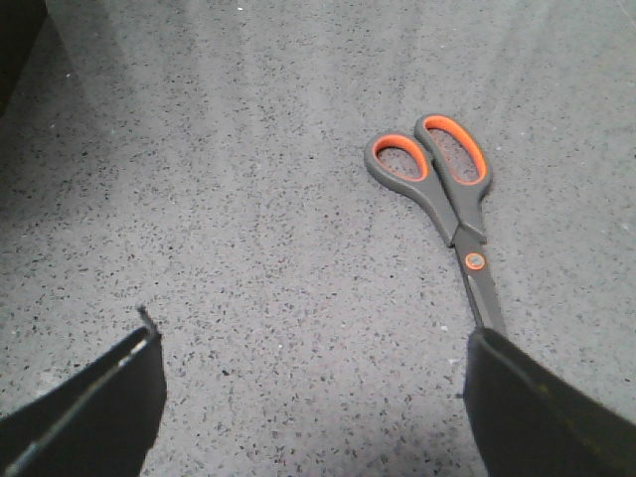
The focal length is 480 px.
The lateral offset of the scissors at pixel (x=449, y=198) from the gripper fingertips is 82 millimeters right.
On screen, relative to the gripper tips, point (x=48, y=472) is lower.
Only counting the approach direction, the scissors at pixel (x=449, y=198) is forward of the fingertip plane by 192 millimeters.
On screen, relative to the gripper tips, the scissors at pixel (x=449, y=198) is higher.
